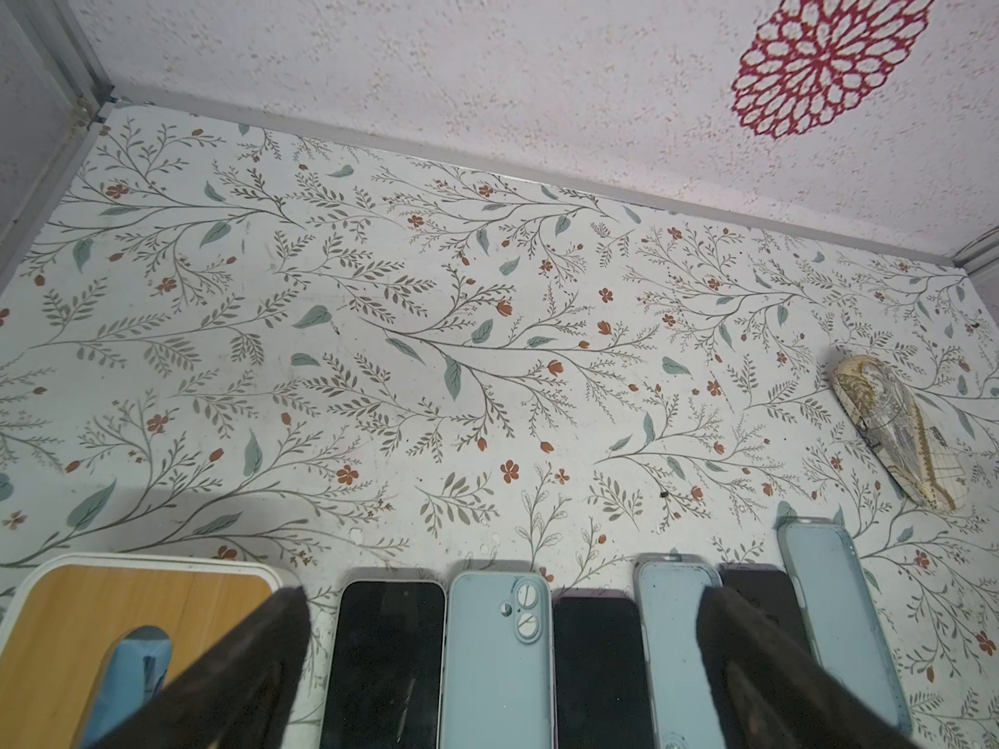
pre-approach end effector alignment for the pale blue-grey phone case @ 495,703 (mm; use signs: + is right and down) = -9, 217
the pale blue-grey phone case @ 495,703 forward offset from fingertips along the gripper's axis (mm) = 90
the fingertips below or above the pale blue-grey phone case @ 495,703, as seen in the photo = above
